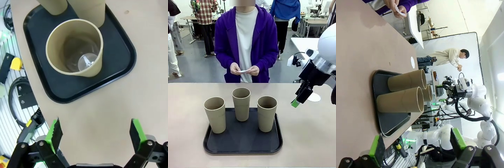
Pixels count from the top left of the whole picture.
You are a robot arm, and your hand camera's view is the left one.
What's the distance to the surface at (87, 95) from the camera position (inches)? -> 13.0
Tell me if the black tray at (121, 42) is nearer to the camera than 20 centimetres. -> no
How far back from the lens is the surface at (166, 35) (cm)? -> 28.9
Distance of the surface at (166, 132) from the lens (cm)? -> 28.2
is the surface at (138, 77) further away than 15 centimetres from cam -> yes
